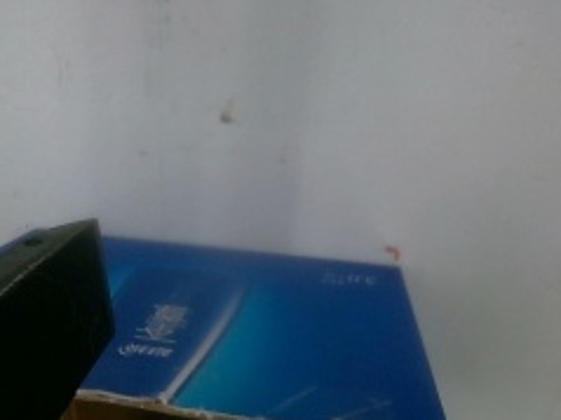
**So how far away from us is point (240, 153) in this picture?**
32.1 cm.

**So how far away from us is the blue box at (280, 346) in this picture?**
22.9 cm.

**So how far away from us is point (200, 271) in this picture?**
30.3 cm.

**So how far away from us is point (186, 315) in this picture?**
25.0 cm.

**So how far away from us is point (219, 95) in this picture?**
31.2 cm.

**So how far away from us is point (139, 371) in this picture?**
20.3 cm.

